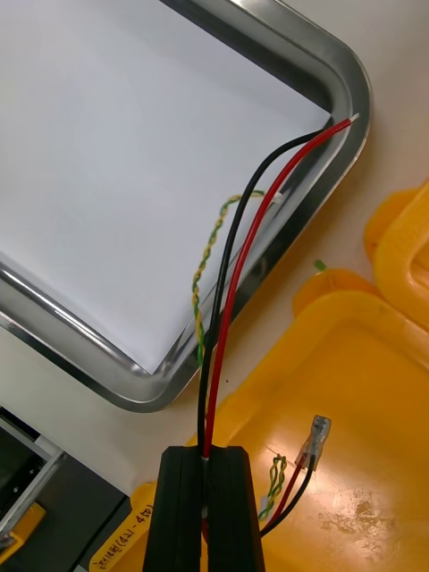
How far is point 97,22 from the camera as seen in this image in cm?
20.7

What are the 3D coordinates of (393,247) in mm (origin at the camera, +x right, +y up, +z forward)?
(79, 16, 149)

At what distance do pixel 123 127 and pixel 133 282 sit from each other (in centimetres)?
10.4

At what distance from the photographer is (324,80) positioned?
17.3 centimetres

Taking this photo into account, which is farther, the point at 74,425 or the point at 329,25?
the point at 74,425

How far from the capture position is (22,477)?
0.553 meters

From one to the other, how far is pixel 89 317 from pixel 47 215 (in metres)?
0.082

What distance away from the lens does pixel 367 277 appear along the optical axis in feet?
0.720

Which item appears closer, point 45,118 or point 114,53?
point 114,53

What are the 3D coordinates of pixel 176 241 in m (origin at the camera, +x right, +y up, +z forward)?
(-0.020, 0.030, 0.238)

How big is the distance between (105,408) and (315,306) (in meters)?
0.219

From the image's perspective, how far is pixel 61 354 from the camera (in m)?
0.255

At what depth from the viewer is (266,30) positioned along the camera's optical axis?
0.170 meters

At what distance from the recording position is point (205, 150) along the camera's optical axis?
21.5cm

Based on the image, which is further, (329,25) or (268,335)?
(268,335)

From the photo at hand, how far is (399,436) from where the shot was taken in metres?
0.245

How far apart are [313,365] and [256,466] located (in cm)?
10.4

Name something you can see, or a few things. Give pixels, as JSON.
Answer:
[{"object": "clear plug", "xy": [318, 437]}]
